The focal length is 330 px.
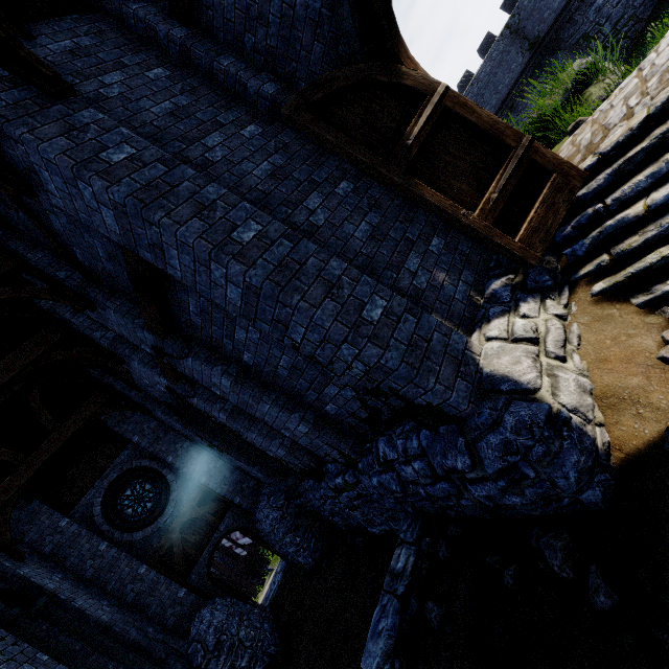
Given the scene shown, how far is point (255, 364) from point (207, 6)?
507 centimetres

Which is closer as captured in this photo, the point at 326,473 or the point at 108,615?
the point at 326,473

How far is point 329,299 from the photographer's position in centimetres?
324

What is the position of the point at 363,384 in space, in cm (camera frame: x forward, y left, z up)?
(362, -31, -54)

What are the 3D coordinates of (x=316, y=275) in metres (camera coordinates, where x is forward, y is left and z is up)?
(3.34, 0.18, 0.59)

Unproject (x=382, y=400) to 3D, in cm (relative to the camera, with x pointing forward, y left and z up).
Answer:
(371, -53, -74)

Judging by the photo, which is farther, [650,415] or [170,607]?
[170,607]

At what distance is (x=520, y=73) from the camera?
2269 centimetres

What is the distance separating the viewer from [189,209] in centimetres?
325

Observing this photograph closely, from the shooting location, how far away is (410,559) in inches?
177

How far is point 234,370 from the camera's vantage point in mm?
5551

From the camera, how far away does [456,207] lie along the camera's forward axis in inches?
154

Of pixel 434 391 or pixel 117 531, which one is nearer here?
pixel 434 391

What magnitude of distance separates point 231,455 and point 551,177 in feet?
33.6

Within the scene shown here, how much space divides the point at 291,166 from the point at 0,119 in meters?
2.88

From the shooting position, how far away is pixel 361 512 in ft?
23.0

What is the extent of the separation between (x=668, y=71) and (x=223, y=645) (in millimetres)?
13601

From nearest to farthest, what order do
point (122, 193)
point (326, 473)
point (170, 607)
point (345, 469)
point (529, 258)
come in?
point (122, 193), point (529, 258), point (345, 469), point (326, 473), point (170, 607)

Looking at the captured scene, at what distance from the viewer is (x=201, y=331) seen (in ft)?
17.1

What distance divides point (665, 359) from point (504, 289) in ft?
5.55

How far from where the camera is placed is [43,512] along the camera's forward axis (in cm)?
1084

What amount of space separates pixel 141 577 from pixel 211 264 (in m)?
12.5

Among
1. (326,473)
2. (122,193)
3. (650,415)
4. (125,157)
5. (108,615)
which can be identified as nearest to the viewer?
(650,415)
